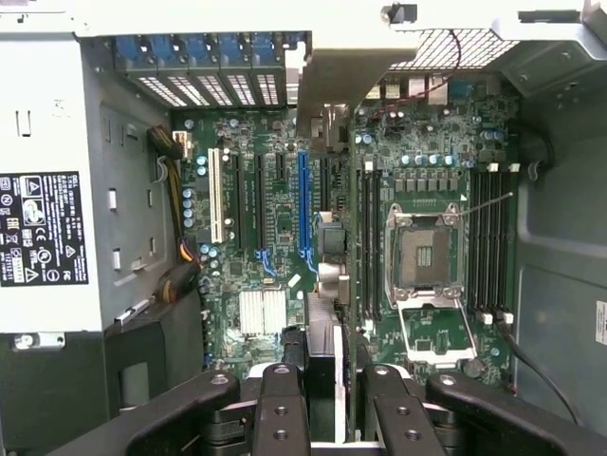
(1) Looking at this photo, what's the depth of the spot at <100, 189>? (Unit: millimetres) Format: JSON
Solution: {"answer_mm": 219}
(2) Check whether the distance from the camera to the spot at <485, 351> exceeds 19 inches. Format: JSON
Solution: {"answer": false}
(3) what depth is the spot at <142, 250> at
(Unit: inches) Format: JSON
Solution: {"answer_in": 11.0}
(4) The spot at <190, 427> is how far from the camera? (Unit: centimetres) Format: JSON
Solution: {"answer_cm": 9.3}
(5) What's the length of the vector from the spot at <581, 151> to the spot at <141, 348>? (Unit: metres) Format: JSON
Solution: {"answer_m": 0.344}
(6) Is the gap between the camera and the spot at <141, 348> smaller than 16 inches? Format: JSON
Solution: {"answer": true}
